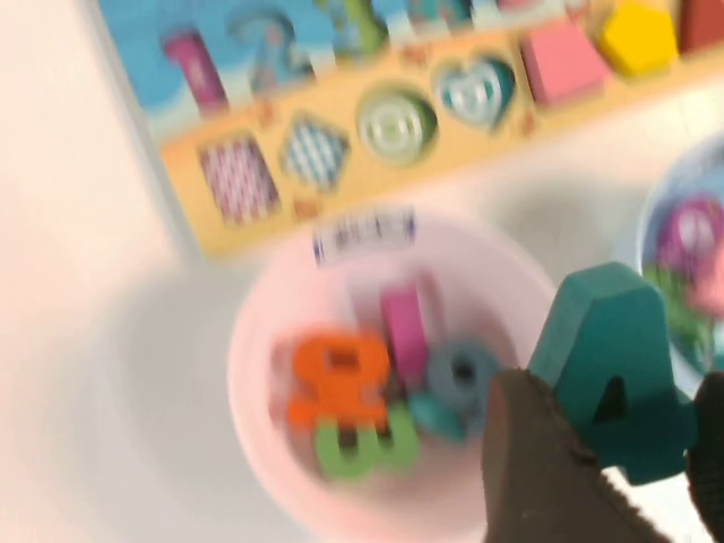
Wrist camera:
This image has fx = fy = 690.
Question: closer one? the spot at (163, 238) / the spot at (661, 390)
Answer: The spot at (661, 390).

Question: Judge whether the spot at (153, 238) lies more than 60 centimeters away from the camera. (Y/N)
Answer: N.

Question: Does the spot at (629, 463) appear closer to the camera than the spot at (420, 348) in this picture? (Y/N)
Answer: Y.

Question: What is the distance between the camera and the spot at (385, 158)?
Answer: 29 centimeters.

